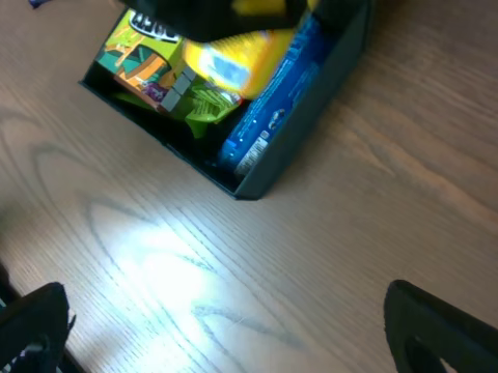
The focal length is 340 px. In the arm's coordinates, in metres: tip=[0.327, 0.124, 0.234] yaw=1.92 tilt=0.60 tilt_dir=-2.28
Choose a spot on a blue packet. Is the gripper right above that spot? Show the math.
Blue packet: pixel (269, 110)
Spot straight below the gripper: (302, 242)
Offset right in the picture ≈ -0.023 m
Offset up in the picture ≈ 0.119 m
Picture right, in the arm's axes = (cos(yaw), sin(yaw)) = (cos(1.92), sin(1.92)) = (-0.342, 0.940)
Picture up, in the arm's axes = (-sin(yaw), cos(yaw)) = (-0.940, -0.342)
Move = offset right × picture right + offset up × picture up = -0.023 × (-0.342, 0.940) + 0.119 × (-0.940, -0.342) = (-0.104, -0.062) m
Goal = tip + move = (0.327, 0.124) + (-0.104, -0.062) = (0.223, 0.062) m
Length of the move = √((-0.104)² + (-0.062)²) = 0.121 m
Lined up (within 0.02 m)? 0.121 ≥ 0.02, so no
